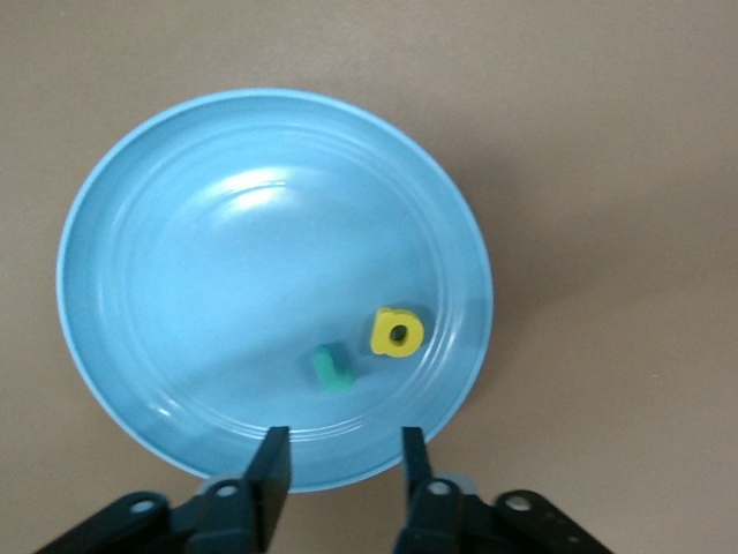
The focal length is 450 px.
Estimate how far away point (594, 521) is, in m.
0.284
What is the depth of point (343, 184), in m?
0.208
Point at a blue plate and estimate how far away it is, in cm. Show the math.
Position in the image: (242, 236)
Endpoints: (59, 254), (491, 320)
Size in pixels = √((491 − 59)² + (320 − 254)²) = 437 px
Physical size ≈ 19.4 cm
Depth = focal length × physical size / size in pixels = 450 × 19.4 / 437 = 20.0 cm
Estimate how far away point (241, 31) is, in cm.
19.3
